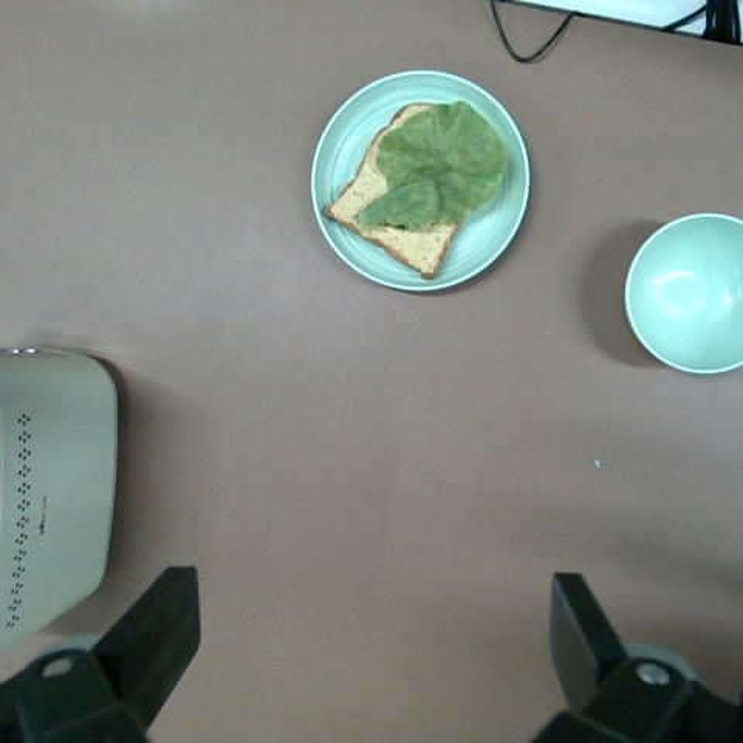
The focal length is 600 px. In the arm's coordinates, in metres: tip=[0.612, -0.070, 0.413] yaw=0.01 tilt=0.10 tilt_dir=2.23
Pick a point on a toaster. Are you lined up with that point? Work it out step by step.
Toaster: pixel (8, 511)
Where the gripper would land: (430, 440)
Gap right in the picture ~ -0.308 m
Gap up in the picture ~ -0.033 m
Picture right, in the arm's axes = (cos(yaw), sin(yaw)) = (cos(0.01), sin(0.01)) = (1.000, 0.010)
Picture up, in the arm's axes = (-sin(yaw), cos(yaw)) = (-0.010, 1.000)
Move = gap right * picture right + gap up * picture up = -0.308 * (1.000, 0.010) + (-0.033) * (-0.010, 1.000) = (-0.308, -0.036) m
Target = tip + move = (0.612, -0.070) + (-0.308, -0.036) = (0.304, -0.106) m
Length of the move = sqrt((-0.308)**2 + (-0.036)**2) = 0.310 m
Lined up (within 0.02 m)? 0.310 >= 0.02, so no
